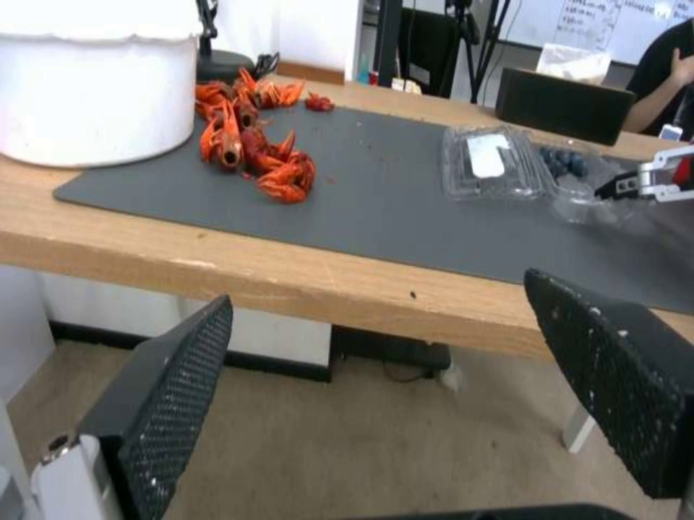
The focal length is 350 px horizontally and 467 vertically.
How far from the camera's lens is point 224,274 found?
0.807ft

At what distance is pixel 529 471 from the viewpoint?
41.37 inches

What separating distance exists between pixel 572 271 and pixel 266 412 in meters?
0.946

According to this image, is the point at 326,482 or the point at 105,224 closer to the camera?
the point at 105,224

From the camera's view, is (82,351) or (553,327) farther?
(82,351)

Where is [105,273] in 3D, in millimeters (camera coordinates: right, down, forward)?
(-173, 5, 254)

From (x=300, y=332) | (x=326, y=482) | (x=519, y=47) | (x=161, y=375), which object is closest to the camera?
(x=161, y=375)

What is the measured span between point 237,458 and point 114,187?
2.615 ft

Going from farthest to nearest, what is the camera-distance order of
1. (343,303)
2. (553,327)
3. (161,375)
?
(343,303) > (553,327) > (161,375)

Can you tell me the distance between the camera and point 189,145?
393mm

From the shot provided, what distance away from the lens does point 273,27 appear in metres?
0.767

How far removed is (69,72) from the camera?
281 millimetres

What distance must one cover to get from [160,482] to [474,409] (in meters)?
1.256

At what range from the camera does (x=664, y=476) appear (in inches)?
2.72

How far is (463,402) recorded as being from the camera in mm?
1202

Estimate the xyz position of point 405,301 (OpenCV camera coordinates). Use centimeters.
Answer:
(4.3, 1.9, 24.8)

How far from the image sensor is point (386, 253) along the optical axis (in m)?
0.287

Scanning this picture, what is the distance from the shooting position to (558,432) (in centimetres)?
116.9

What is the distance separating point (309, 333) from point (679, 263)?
919 mm

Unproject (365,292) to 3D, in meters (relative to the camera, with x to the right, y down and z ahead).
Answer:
(0.014, 0.014, 0.249)

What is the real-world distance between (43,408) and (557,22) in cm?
306.0

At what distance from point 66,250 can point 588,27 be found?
3.023 m

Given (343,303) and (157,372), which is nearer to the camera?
(157,372)
